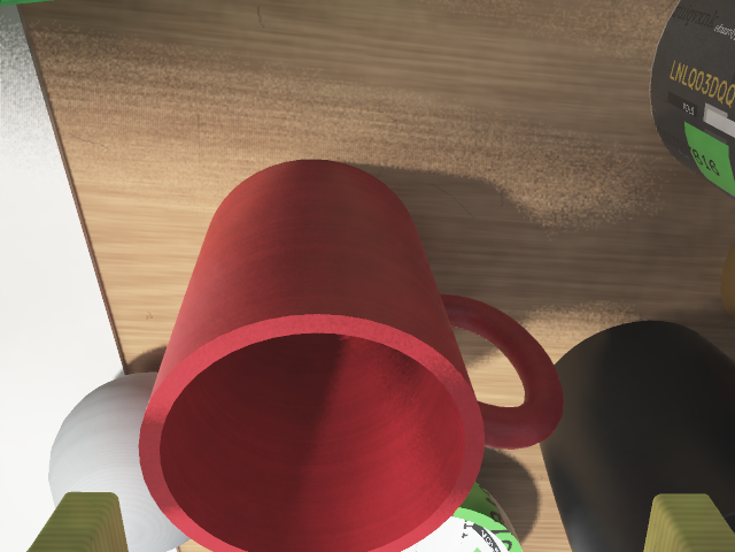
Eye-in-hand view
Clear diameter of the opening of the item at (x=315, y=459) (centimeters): 6.4
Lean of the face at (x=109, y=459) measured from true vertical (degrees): 41
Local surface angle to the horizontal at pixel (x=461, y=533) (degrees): 1
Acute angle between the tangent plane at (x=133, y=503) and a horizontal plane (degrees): 23
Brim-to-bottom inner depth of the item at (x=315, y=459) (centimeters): 8.7
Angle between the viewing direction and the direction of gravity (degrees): 29
